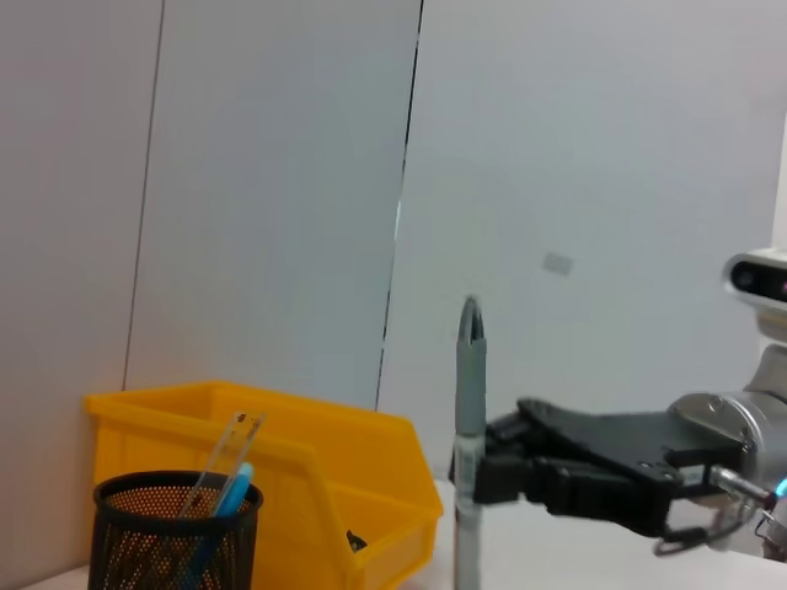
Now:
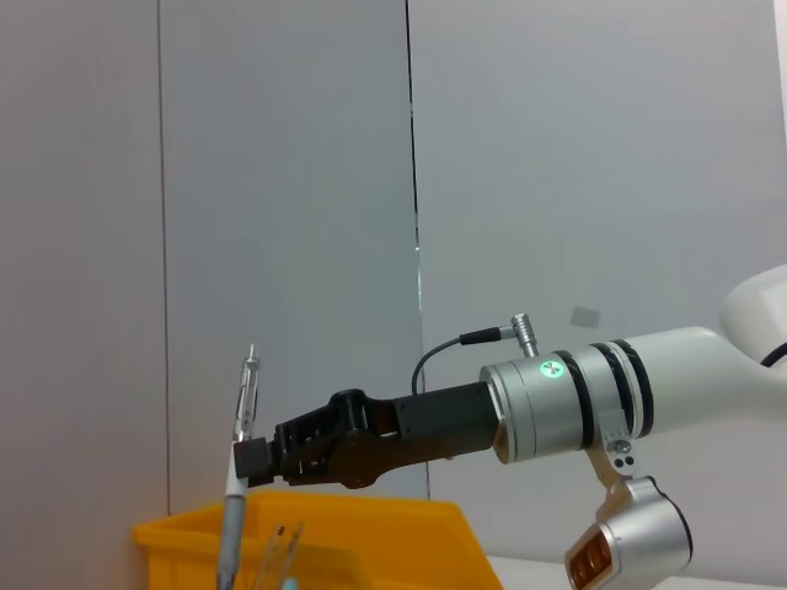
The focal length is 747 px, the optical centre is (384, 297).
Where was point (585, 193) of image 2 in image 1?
[581, 140]
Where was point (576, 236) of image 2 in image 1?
[564, 182]
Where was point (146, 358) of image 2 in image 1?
[120, 229]
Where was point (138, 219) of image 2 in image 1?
[129, 82]
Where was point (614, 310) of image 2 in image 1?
[587, 260]
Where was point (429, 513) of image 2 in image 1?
[383, 425]
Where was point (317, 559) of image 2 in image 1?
[272, 451]
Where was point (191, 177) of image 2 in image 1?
[189, 48]
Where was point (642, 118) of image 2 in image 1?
[651, 72]
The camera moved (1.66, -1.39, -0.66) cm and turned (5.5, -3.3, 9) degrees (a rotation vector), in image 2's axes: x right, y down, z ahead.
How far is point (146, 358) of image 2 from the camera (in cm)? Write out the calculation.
Same point in image 1: (120, 229)
Lens distortion: small
Without the rotation = (120, 229) rotated by (-5.5, 3.3, -9) degrees = (166, 339)
Parallax in x = 166 - 146 = 20 px
Pixels from centre = 166 - 384 = -218 px
Depth = (focal length * move right - pixels from centre * move ahead) / parallax = (747 * 1.66 - (-218) * (-0.66)) / 20 = (1240.02 - 143.88) / 20 = 1096.14 / 20 = 54.8 cm
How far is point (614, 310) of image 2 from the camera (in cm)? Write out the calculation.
Same point in image 1: (587, 260)
Lens distortion: small
Without the rotation = (587, 260) rotated by (-5.5, 3.3, -9) degrees = (631, 296)
Parallax in x = 631 - 614 = 17 px
Pixels from centre = 631 - 384 = 247 px
Depth = (focal length * move right - pixels from centre * move ahead) / parallax = (747 * 1.66 - 247 * (-0.66)) / 17 = (1240.02 - (-163.02)) / 17 = 1403.04 / 17 = 82.5 cm
